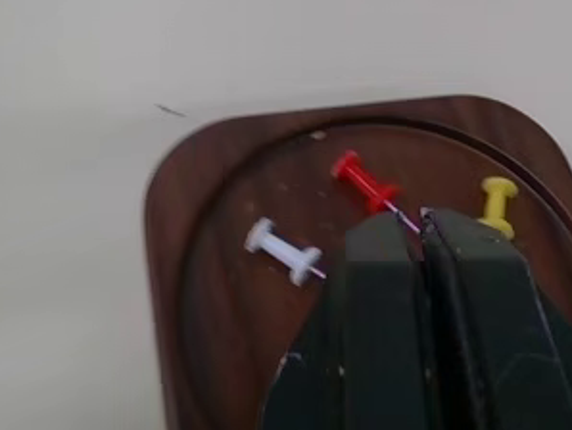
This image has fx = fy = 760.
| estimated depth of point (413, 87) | 7.1 inches |
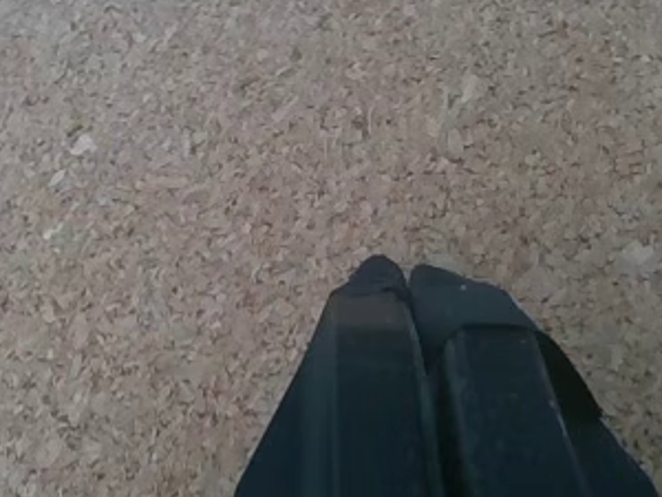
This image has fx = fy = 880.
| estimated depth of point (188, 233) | 4.9 inches |
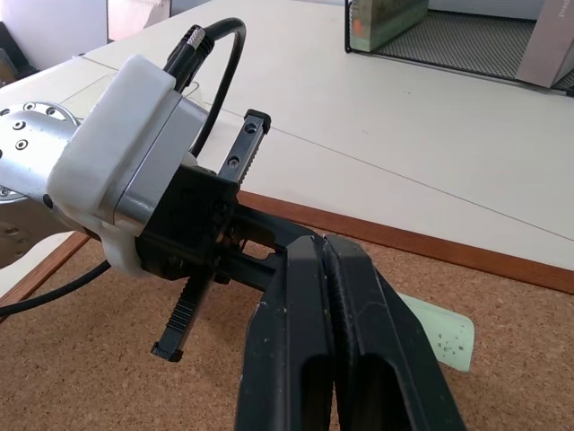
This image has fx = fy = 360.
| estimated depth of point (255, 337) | 2.4 inches |
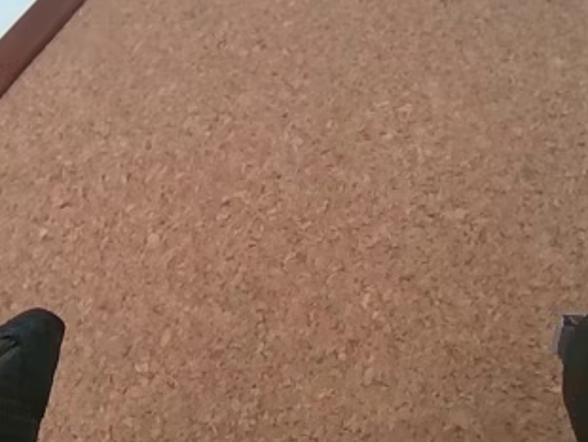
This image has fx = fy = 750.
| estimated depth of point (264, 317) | 6.5 inches |
